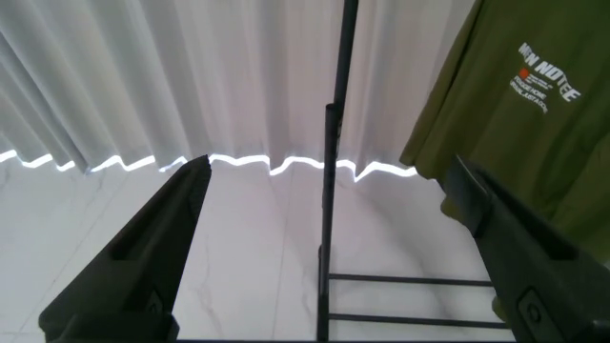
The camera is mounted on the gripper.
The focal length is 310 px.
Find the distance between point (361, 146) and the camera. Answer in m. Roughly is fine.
1.41 m
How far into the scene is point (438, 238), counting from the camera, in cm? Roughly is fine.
123 cm
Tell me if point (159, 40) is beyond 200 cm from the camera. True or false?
false
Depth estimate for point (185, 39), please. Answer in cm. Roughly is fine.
114 cm
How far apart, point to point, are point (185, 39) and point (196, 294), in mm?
932 mm
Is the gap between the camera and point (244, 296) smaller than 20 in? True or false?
false
